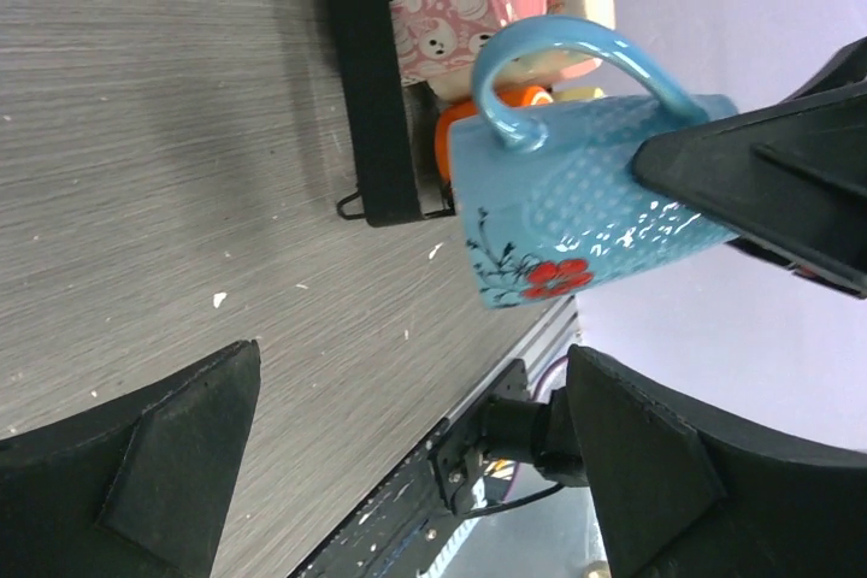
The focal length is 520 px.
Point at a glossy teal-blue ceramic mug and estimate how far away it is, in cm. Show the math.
Location: (567, 228)
Opposite edges: (453, 182), (733, 104)
Size in pixels = √((733 - 453)² + (182 - 104)²) = 291 px
Actual size ≈ 10.4 cm
Distance = focal length · actual size / size in pixels = 520 · 10.4 / 291 = 18.6 cm
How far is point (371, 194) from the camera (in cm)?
36.6
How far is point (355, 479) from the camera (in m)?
0.401
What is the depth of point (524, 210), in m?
0.184
